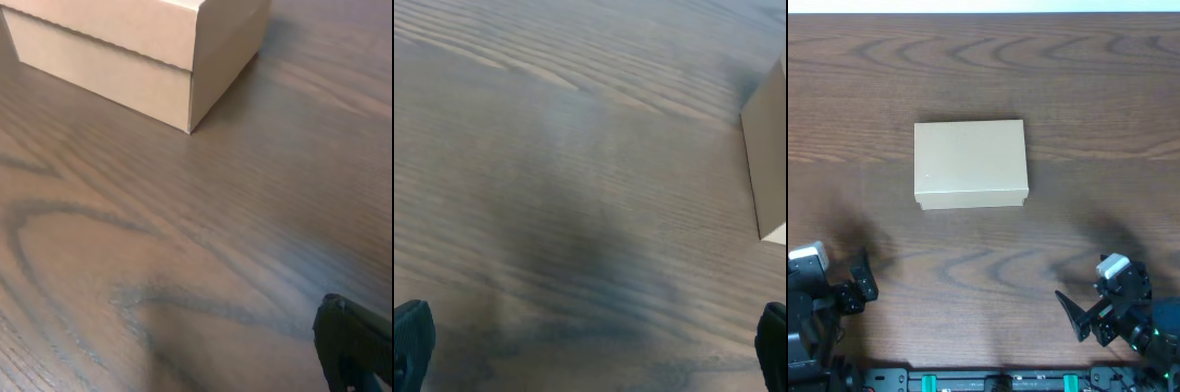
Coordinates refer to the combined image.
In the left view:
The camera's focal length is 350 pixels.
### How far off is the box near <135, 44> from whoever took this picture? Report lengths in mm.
Approximately 228 mm

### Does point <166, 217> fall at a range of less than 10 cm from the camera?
No

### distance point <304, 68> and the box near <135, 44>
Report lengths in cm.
Approximately 16.9 cm

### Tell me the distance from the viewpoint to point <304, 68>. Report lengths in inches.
Approximately 13.0 in

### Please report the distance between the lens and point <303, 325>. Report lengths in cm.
Approximately 20.3 cm

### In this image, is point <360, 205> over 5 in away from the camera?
Yes

